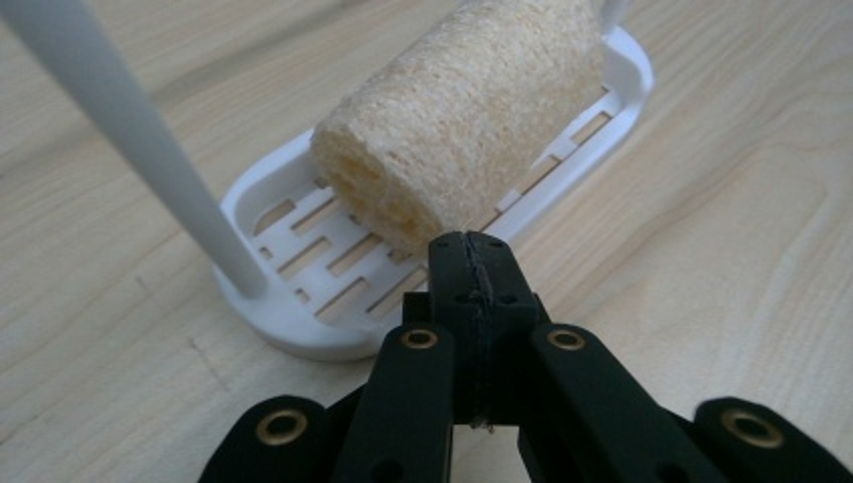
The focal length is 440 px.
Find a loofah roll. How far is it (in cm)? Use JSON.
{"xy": [473, 111], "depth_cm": 10.5}
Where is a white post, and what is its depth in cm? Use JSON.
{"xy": [141, 151], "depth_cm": 6.0}
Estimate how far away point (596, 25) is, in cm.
12.4
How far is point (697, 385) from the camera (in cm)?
12.3
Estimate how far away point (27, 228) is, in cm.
13.1
